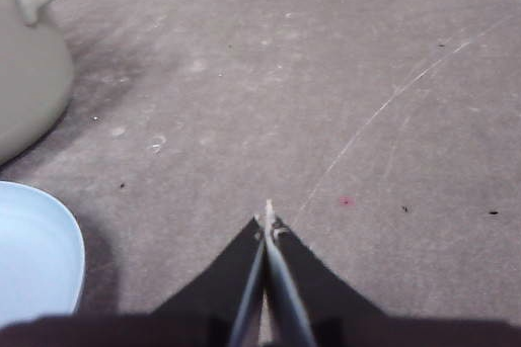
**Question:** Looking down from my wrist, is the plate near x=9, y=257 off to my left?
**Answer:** Yes

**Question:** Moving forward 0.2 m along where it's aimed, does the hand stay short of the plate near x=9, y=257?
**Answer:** No

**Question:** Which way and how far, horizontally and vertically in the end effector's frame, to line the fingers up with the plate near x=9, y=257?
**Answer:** Left by 0.152 m; down by 0.091 m

